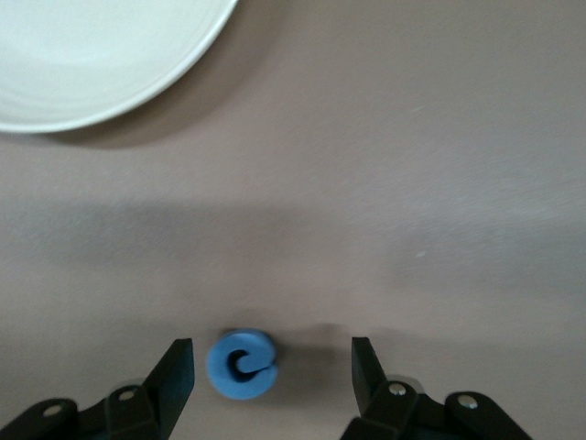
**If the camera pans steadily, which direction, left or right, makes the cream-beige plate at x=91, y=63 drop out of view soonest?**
right

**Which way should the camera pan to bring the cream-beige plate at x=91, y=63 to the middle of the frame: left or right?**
left

